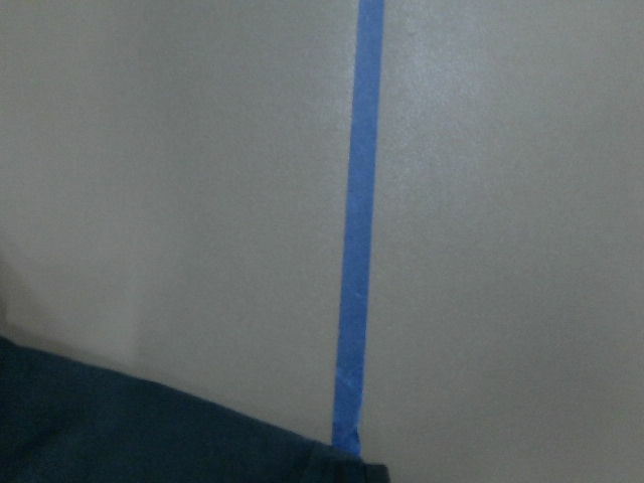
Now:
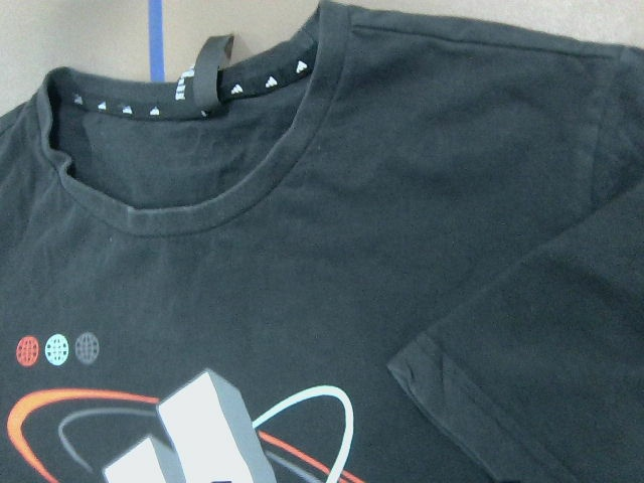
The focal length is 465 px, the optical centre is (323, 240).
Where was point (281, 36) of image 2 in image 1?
out of view
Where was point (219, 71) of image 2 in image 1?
out of view
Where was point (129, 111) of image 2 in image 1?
out of view
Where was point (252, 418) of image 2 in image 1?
out of view
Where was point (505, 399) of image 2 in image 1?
out of view
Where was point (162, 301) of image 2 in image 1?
out of view
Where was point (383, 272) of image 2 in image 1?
out of view
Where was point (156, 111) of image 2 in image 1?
out of view
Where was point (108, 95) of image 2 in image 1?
out of view
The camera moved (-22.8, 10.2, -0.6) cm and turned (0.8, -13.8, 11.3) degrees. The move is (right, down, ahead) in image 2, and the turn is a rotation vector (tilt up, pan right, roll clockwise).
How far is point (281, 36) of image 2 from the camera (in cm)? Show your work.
Same point in image 1: out of view, so can't triangulate
Depth by eye ≈ 26.9 cm
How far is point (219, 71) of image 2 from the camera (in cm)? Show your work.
Same point in image 1: out of view, so can't triangulate
Depth by eye ≈ 26.7 cm
